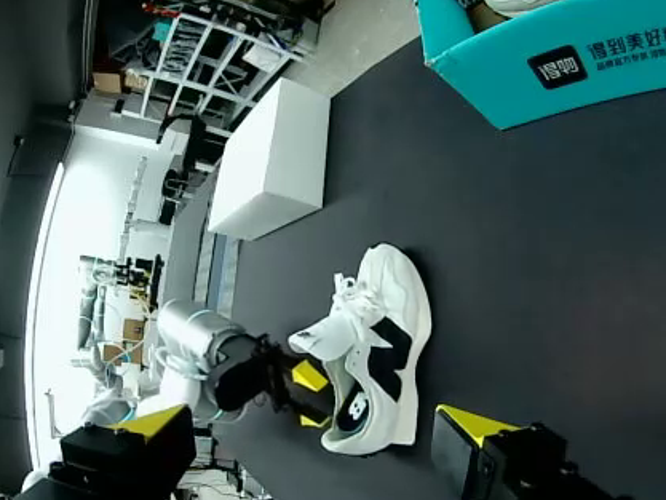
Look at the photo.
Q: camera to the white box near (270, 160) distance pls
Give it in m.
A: It's 0.647 m away.
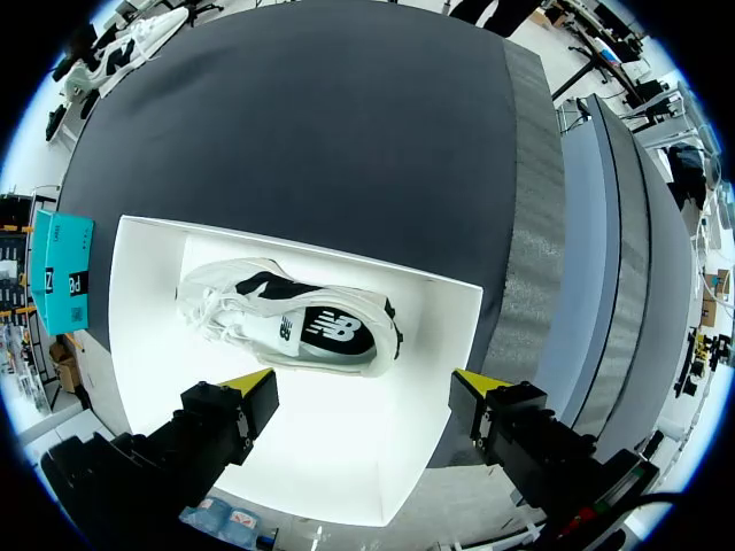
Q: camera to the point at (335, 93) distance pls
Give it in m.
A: It's 0.295 m away.
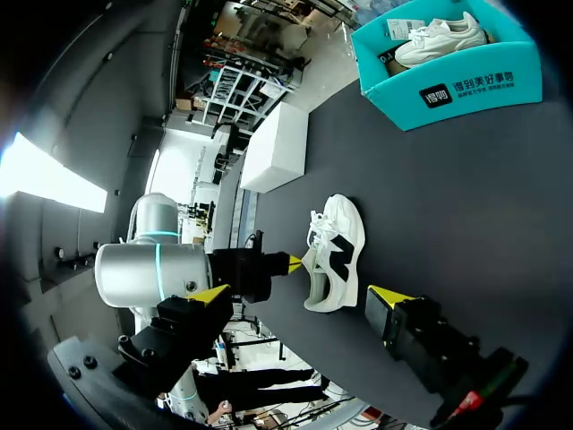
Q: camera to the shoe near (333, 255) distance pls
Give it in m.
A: It's 0.401 m away.
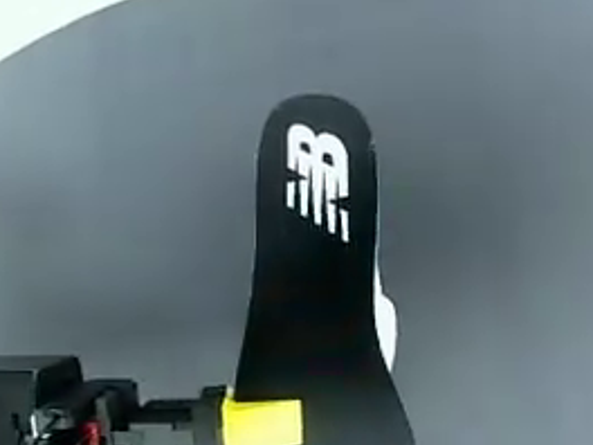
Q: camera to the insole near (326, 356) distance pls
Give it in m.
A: It's 0.210 m away.
